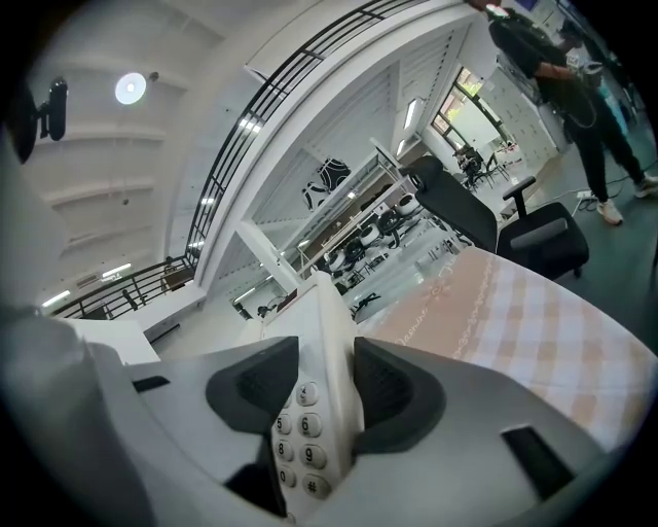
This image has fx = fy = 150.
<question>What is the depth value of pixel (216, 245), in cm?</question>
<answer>252.9 centimetres.</answer>
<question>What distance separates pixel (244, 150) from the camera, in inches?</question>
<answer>82.0 inches.</answer>
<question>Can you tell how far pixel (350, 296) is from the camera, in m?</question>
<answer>2.430 metres.</answer>
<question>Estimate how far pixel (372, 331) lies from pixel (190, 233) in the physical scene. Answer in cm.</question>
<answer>435.1 centimetres.</answer>
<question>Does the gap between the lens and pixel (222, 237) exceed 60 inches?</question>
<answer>Yes.</answer>
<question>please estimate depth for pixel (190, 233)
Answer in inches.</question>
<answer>118.0 inches.</answer>
